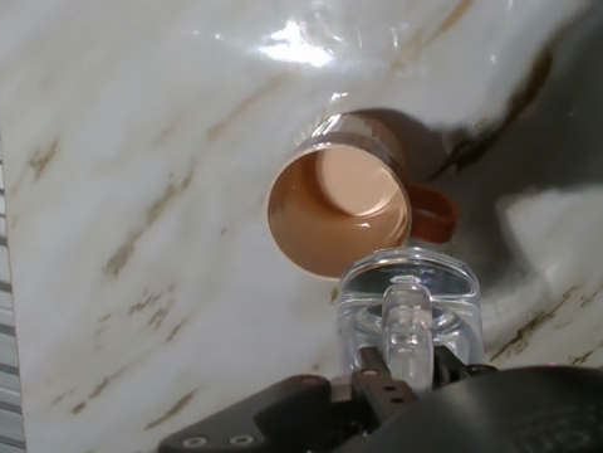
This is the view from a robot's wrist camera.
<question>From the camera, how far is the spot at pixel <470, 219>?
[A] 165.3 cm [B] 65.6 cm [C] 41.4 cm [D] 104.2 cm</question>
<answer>C</answer>
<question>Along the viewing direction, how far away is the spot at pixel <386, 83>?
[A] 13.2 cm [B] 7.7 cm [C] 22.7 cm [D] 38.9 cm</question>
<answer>D</answer>
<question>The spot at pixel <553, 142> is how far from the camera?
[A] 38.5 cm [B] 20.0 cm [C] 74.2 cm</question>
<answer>A</answer>
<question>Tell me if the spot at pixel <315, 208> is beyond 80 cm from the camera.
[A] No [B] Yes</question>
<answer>A</answer>
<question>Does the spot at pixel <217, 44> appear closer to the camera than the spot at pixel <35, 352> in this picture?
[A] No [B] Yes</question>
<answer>B</answer>
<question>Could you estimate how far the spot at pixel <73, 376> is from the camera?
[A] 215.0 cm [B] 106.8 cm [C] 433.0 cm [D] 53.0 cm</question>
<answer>D</answer>
